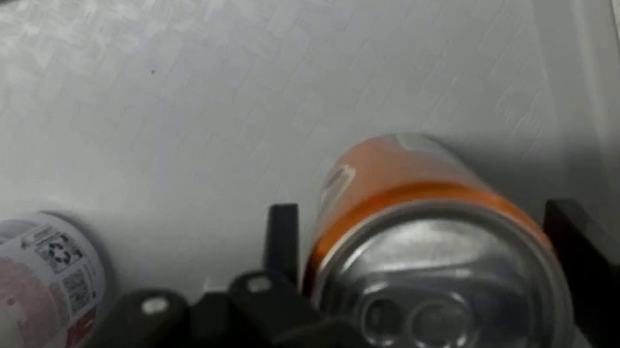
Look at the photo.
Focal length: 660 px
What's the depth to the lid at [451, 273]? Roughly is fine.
6 in
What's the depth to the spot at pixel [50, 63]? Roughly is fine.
9 in
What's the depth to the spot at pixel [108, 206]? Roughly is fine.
10 in
